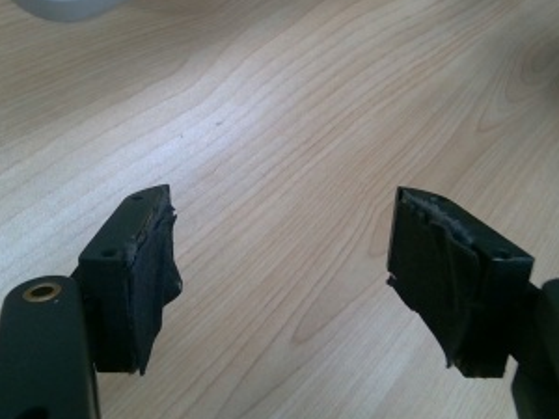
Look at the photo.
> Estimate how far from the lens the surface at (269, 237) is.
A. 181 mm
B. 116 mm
A
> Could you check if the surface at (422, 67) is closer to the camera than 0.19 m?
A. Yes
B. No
B
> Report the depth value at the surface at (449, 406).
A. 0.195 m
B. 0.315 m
A
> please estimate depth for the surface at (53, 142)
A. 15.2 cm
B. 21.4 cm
A
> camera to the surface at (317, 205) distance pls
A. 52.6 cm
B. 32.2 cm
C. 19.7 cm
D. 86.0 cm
C
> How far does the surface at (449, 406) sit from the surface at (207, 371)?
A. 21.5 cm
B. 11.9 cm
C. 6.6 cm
B
